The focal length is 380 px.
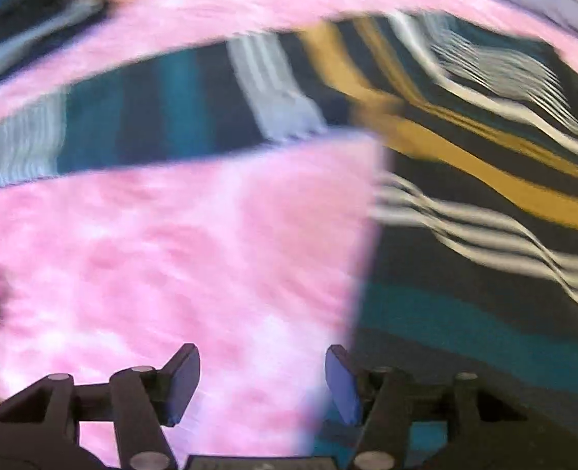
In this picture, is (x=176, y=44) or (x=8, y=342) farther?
(x=176, y=44)

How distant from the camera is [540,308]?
0.184 metres

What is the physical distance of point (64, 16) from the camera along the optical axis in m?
0.344

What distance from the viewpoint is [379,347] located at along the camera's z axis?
17.9 cm

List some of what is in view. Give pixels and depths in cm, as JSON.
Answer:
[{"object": "striped sweater", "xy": [504, 252], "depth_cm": 20.2}, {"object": "pink blanket", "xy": [170, 268], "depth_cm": 20.8}]

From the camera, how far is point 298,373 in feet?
0.591

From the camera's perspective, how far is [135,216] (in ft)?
0.738

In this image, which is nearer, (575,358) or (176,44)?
(575,358)

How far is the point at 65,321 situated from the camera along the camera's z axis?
0.619 feet

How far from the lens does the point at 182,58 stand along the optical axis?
30.1 cm

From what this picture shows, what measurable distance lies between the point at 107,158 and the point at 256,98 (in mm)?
118

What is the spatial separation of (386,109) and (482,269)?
0.438ft

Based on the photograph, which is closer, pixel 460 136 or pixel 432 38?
pixel 460 136

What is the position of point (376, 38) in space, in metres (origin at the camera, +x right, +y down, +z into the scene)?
(0.081, -0.179, 0.309)

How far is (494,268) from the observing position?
19.7 cm

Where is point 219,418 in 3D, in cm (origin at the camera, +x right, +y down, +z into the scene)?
(-3.3, 8.9, 16.8)

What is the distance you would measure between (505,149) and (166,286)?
249 mm

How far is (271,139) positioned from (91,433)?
0.698ft
